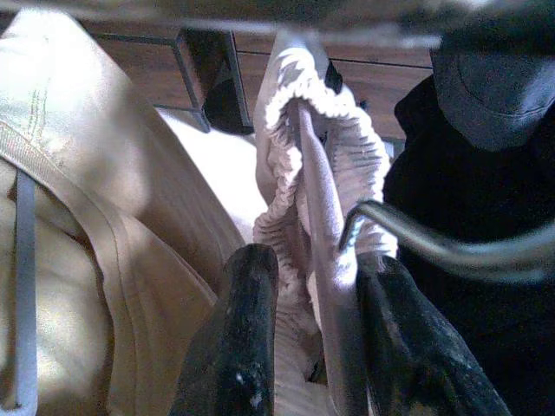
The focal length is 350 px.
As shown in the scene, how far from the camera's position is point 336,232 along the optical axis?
0.287 feet

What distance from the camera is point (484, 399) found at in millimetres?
56

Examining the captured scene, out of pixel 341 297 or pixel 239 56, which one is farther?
pixel 239 56

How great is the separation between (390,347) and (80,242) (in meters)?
0.18

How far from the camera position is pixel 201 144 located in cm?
97.1

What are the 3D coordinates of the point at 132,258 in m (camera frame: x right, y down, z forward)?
(-0.081, 0.029, 0.194)

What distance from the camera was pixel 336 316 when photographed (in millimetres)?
82

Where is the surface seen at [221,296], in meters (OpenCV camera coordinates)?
(-0.012, 0.019, 0.076)

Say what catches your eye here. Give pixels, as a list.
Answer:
- cream garment (104, 199)
- hanger (323, 217)
- grey wire hook (433, 247)

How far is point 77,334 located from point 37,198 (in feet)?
0.27

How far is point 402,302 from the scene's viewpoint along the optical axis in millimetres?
70

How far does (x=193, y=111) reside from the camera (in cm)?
94.0

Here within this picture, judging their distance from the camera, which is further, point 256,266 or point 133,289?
point 133,289

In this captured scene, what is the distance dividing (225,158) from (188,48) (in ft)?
0.92

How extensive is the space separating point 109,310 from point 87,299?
12 millimetres

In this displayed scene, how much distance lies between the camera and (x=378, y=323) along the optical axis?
7.2 cm

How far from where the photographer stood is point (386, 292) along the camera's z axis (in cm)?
7.3

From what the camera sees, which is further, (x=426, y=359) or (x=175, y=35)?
(x=175, y=35)
